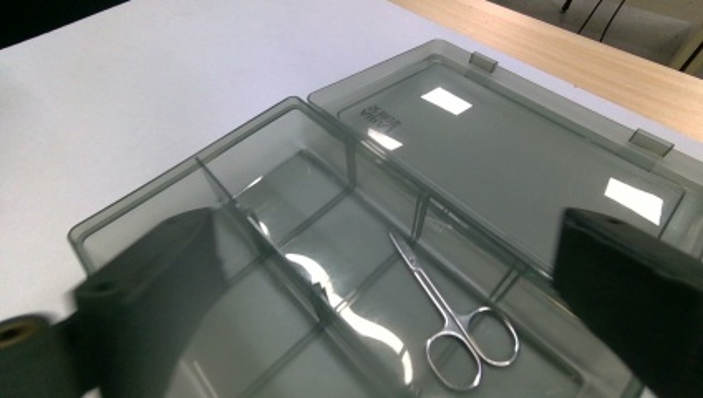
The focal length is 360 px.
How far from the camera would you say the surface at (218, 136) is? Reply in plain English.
Looks like 24.5 cm.

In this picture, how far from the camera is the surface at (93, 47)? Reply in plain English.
That's 32.2 cm.

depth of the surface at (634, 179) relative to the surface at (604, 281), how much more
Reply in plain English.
The surface at (634, 179) sits 12.8 cm further back.

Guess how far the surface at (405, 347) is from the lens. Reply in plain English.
It's about 16.1 cm away.

